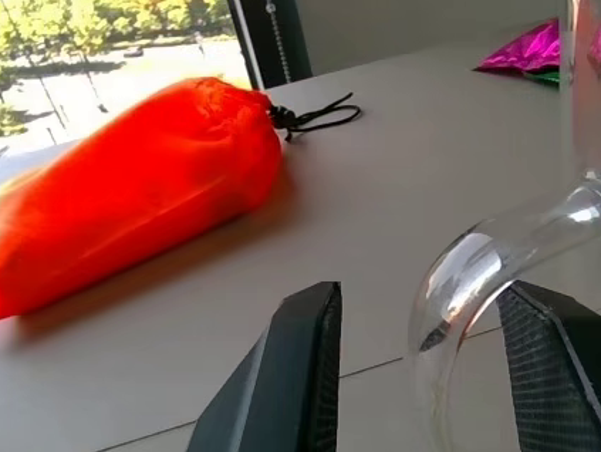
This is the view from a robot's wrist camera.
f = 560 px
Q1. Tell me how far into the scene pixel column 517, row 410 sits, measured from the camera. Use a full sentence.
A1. Relative to the camera, pixel column 517, row 410 sits at a depth of 4 in.

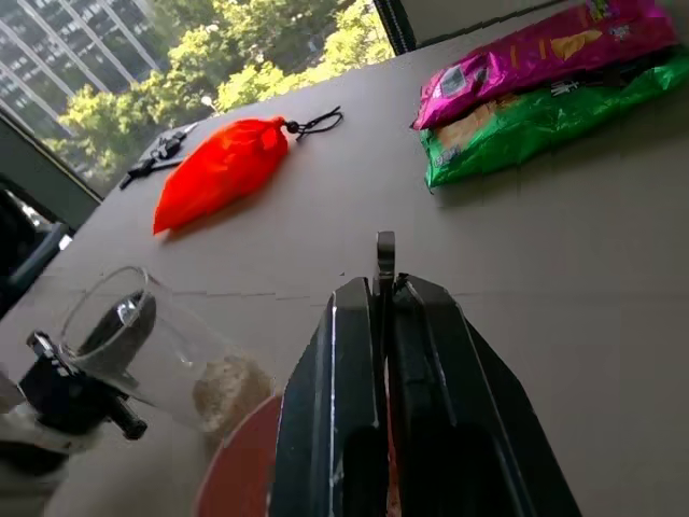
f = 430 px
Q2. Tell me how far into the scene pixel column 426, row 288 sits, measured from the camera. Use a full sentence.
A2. Relative to the camera, pixel column 426, row 288 sits at a depth of 3 in.

